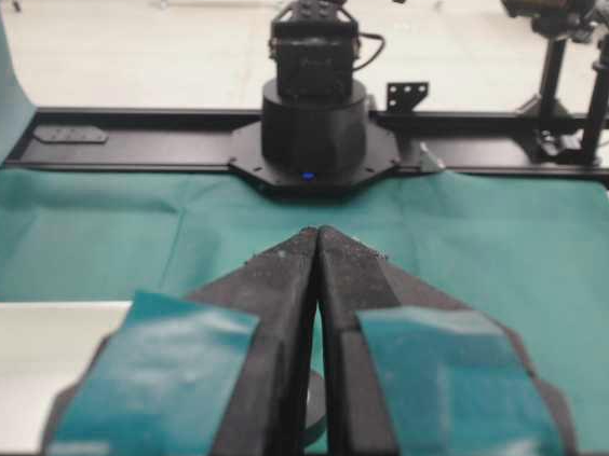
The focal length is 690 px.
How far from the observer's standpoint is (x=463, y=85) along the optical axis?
10.596ft

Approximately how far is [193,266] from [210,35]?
136.10 inches

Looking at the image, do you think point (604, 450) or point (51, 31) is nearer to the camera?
point (604, 450)

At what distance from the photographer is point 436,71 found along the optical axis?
3.396m

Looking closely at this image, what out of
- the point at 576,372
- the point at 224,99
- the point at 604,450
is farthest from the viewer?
the point at 224,99

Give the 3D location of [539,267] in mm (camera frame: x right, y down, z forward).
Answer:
(225, 38, 658)

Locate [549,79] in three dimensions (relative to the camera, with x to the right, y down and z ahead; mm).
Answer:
(332, -203, 930)

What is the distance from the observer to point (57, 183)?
78.2 cm

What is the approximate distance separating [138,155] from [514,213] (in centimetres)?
45.6

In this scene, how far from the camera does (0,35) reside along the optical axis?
0.842 meters

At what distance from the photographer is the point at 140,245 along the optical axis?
0.689m

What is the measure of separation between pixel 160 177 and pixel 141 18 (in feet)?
12.046

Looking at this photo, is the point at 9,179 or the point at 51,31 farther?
the point at 51,31

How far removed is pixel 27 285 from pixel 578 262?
522 mm

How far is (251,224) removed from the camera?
0.717m

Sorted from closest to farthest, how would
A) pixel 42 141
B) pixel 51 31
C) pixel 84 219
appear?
pixel 84 219 < pixel 42 141 < pixel 51 31

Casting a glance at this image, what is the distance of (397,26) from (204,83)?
145.3cm

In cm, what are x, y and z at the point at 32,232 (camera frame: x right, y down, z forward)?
(-28.0, 0.4, 70.9)

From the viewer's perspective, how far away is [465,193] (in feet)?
2.537

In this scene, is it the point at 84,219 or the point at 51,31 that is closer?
the point at 84,219

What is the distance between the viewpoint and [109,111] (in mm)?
949

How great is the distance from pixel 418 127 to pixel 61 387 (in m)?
0.596

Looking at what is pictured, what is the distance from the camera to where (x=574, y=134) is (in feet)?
3.075
